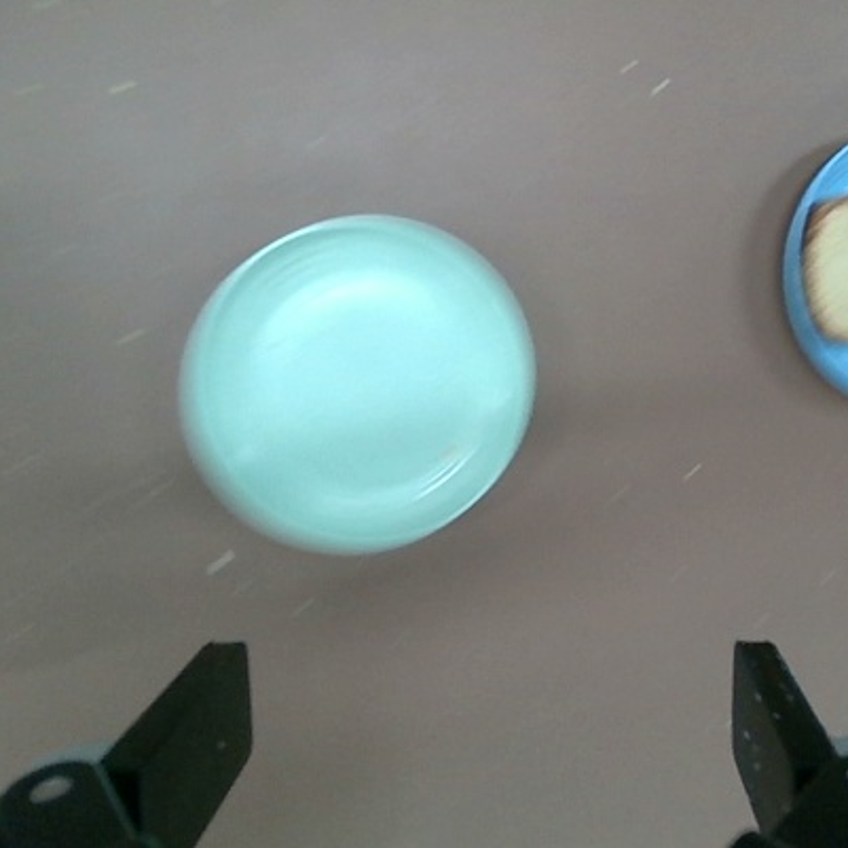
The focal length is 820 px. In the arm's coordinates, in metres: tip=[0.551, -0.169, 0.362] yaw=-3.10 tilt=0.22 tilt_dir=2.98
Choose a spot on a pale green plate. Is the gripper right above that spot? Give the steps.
Pale green plate: at (358, 366)
Going straight down, the gripper lands at: (404, 376)
Gap right in the picture ≈ -0.028 m
Gap up in the picture ≈ 0.008 m
Picture right, in the arm's axes = (cos(yaw), sin(yaw)) = (cos(-3.10), sin(-3.10)) = (-0.999, -0.042)
Picture up, in the arm's axes = (-sin(yaw), cos(yaw)) = (0.042, -0.999)
Move = gap right · picture right + gap up · picture up = -0.028 · (-0.999, -0.042) + 0.008 · (0.042, -0.999) = (0.028, -0.007) m
Goal = tip + move = (0.551, -0.169) + (0.028, -0.007) = (0.579, -0.176) m
Length of the move = √(0.028² + (-0.007)²) = 0.029 m
Lined up (within 0.02 m)? 0.029 ≥ 0.02, so no
